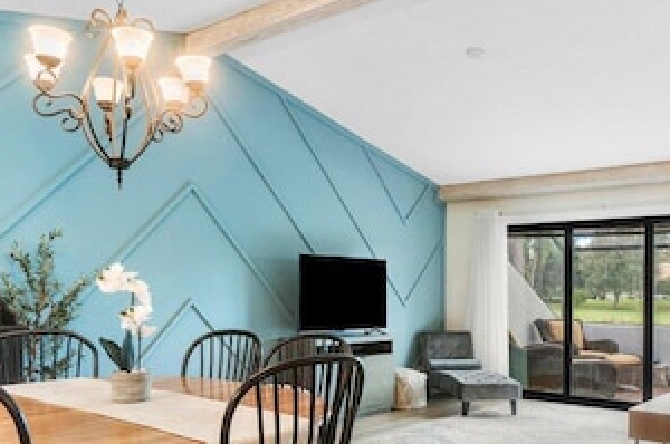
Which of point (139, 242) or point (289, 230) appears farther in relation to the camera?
point (289, 230)

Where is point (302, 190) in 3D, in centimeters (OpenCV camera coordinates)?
(-27, -26, 630)

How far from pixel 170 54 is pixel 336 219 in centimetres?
215

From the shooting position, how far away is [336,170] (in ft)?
21.8

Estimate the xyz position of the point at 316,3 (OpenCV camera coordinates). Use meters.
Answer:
(-0.09, -1.22, 4.11)

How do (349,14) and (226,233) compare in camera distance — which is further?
(226,233)

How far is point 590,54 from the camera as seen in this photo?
4636mm

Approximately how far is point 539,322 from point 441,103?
293 cm

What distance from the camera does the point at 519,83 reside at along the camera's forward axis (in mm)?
5228

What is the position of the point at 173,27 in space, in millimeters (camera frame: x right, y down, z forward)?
(-1096, -1315, 5071)

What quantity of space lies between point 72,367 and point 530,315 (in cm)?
487

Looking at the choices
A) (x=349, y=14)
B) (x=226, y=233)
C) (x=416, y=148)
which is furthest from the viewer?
(x=416, y=148)

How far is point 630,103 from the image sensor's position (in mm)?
5194

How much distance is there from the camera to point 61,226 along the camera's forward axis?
4682 millimetres

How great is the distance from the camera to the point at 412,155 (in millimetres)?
7126

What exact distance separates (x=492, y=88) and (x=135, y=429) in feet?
13.3

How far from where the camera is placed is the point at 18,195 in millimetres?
4503

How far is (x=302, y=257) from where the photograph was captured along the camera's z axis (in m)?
6.04

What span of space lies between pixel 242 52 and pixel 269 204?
48.3 inches

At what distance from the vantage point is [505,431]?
5.56 metres

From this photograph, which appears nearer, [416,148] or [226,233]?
[226,233]

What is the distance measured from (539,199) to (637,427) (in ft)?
11.5

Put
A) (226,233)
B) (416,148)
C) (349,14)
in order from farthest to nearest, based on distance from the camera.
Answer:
(416,148), (226,233), (349,14)
